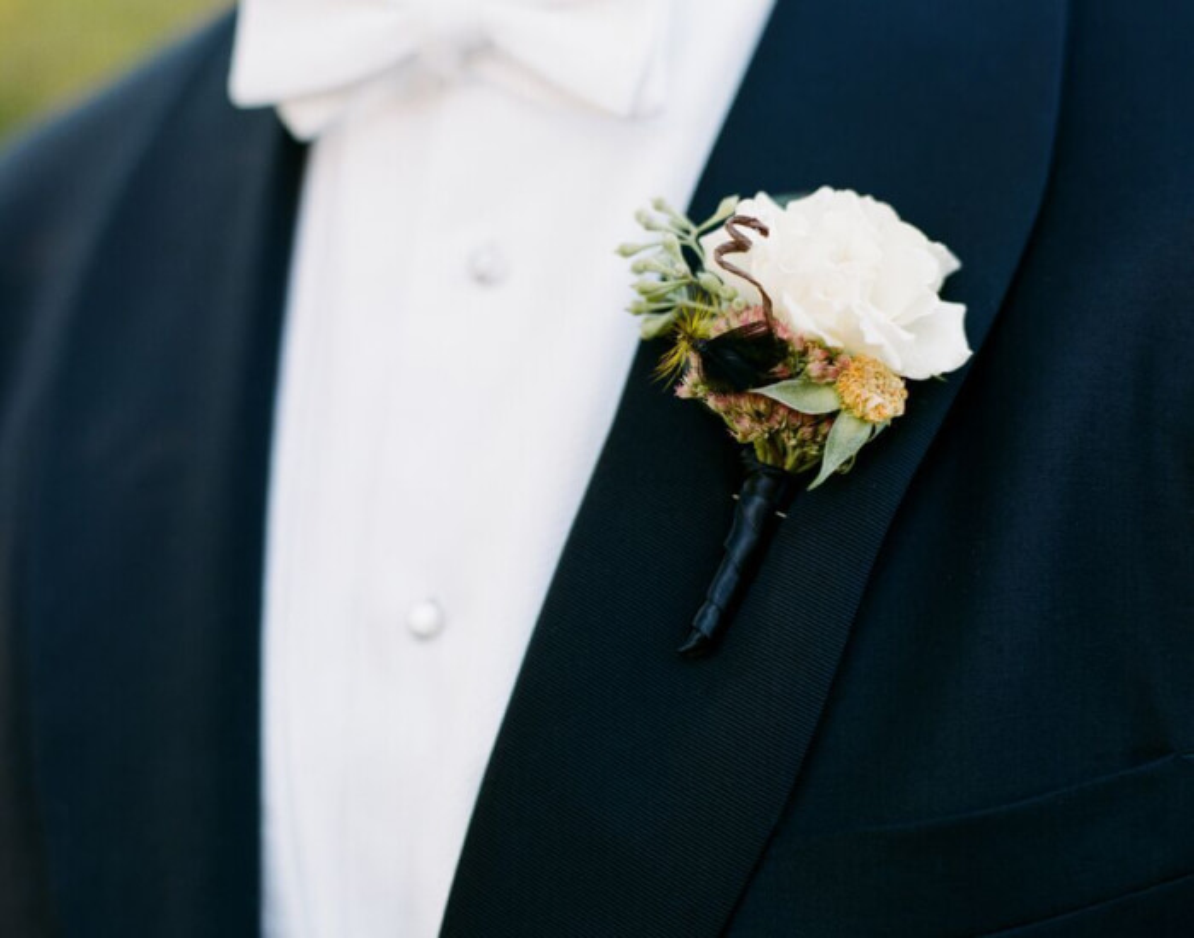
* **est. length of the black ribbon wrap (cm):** 4.9
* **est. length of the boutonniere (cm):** 11.0
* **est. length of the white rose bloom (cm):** 6.1
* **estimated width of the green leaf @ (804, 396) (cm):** 0.7
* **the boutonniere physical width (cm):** 7.4
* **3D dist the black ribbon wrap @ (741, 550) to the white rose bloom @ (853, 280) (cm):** 7.0
